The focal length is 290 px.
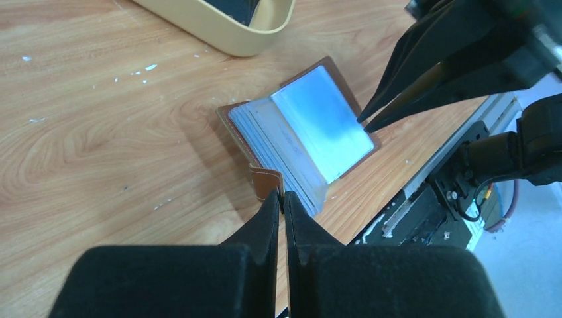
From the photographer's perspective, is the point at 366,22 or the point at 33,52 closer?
the point at 33,52

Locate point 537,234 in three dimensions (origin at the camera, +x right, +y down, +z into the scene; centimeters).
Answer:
(42.9, 12.5, 48.3)

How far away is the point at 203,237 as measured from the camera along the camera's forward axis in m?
0.203

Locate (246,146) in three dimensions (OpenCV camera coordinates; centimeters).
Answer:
(-2.7, -1.0, 19.2)

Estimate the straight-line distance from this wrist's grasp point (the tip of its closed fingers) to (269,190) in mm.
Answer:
15

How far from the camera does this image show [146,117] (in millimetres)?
202

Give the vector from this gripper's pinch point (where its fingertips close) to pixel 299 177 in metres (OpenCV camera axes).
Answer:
(0.010, -0.007, 0.057)

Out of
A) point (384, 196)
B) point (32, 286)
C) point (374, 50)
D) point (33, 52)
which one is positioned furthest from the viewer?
point (374, 50)

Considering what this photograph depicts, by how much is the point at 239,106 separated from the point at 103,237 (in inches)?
4.65

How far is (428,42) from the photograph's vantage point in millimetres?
167

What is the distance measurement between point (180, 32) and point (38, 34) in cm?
9.1

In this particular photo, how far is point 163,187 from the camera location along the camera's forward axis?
197 mm

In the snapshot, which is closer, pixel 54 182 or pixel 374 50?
pixel 54 182

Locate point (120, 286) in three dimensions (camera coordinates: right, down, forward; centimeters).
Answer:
(-1.8, 1.4, 3.1)

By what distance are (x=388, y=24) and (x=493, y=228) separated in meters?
0.330

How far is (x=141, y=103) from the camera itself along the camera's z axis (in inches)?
7.98

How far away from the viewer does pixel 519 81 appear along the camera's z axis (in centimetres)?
14.8

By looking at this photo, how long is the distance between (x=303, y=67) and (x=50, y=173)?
0.745 ft

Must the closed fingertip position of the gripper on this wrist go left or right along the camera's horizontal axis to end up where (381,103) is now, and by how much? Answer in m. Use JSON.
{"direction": "right", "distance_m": 0.073}

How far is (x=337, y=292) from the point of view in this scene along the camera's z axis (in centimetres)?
3.1

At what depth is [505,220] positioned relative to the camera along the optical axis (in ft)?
1.395

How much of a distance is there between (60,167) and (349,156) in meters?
0.222

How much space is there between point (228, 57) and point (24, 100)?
0.470ft

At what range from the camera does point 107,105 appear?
191 millimetres

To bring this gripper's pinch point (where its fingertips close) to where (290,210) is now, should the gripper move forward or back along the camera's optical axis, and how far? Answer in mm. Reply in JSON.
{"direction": "back", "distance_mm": 35}

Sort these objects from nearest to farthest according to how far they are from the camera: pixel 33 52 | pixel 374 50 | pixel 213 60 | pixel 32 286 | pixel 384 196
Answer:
pixel 32 286 < pixel 33 52 < pixel 213 60 < pixel 384 196 < pixel 374 50

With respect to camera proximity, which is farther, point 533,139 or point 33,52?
point 533,139
